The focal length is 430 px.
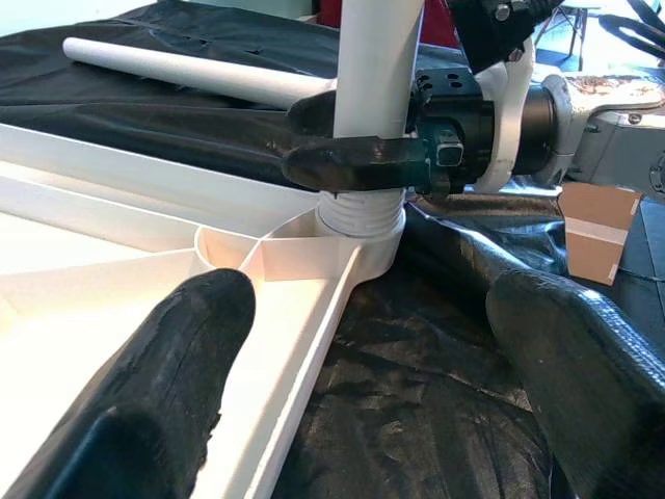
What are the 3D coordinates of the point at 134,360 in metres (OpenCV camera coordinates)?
(-0.030, 0.017, 0.064)

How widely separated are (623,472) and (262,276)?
184mm

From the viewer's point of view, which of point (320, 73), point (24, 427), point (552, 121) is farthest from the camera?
point (320, 73)

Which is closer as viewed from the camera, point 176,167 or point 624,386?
point 624,386

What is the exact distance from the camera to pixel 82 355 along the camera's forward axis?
18.3 cm

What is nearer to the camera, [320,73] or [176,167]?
[176,167]

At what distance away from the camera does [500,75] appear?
193 mm

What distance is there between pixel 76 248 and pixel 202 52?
33.4 cm

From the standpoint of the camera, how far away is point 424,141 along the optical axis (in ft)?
0.66

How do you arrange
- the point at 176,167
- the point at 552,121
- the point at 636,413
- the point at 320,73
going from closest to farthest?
the point at 636,413
the point at 552,121
the point at 176,167
the point at 320,73

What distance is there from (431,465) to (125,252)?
0.19 metres

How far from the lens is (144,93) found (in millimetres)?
409

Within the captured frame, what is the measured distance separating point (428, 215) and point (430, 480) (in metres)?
0.16

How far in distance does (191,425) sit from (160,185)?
0.23 meters

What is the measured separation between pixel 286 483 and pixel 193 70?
1.251 ft

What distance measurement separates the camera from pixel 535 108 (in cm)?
20.7

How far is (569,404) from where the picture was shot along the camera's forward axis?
2.88 inches

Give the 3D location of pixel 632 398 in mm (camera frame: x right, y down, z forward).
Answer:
(42, 21, 60)

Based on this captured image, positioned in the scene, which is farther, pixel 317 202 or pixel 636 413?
pixel 317 202

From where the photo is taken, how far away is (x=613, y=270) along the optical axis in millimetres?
1102

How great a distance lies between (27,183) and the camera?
0.24 meters

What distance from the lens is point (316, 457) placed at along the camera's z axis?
0.555ft

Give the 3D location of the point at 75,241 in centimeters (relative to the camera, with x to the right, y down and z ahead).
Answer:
(-14.5, -0.4, 23.5)
